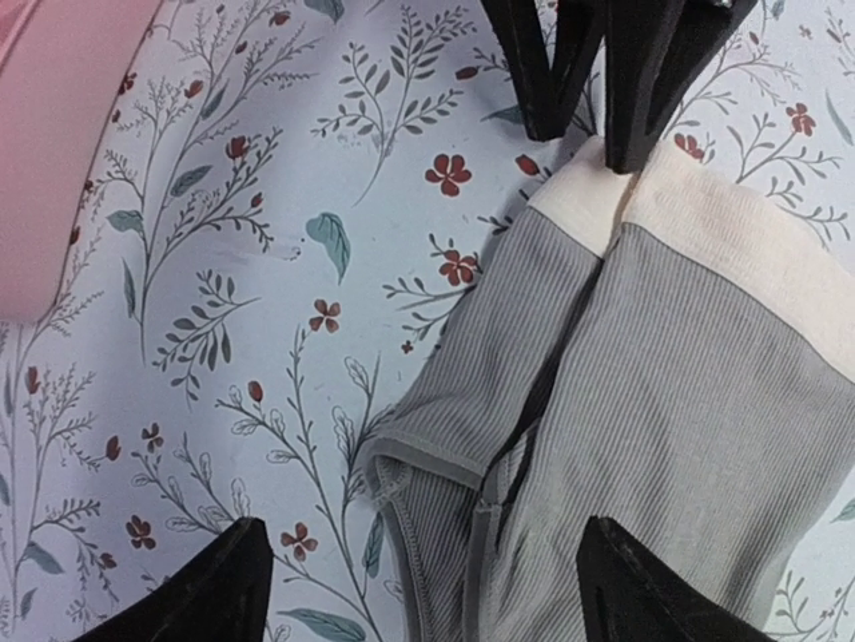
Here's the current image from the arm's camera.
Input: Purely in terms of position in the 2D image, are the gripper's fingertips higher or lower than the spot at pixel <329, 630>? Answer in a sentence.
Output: In the 2D image, the gripper's fingertips appear higher than the spot at pixel <329, 630>.
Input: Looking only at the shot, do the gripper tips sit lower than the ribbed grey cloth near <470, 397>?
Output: Yes.
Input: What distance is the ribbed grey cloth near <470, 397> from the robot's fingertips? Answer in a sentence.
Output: The ribbed grey cloth near <470, 397> is 6.2 cm away.
